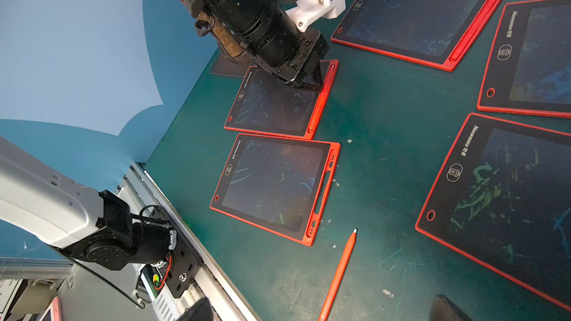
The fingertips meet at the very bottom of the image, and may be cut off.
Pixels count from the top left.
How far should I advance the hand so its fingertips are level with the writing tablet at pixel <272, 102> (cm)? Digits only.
39.8
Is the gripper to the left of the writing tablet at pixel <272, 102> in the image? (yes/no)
no
